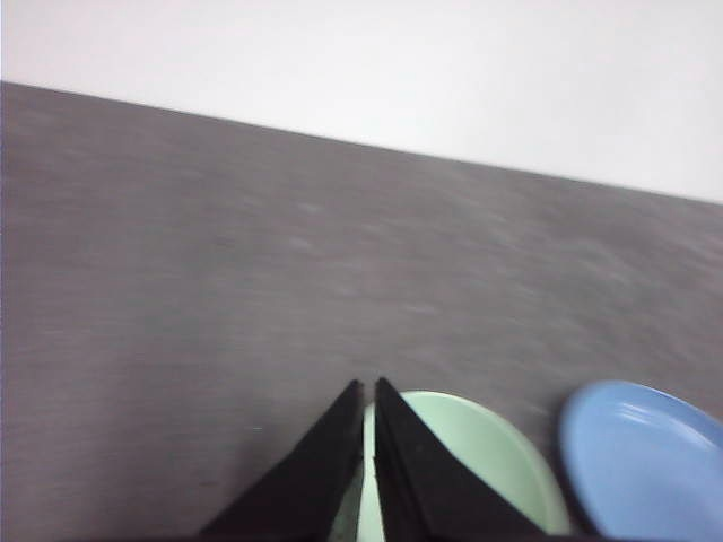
[request] Would the part of the whole plate at <480, 437> survive a crop that discards the right half of the image?
[reply] No
[request] Viewed in portrait after an anticlockwise quarter-turn, does the whole plate at <480, 437> lie toward the bottom or top?
[reply] Top
[request] Does the blue plate at <641, 451> appear somewhere other than right of the photo's centre?
[reply] No
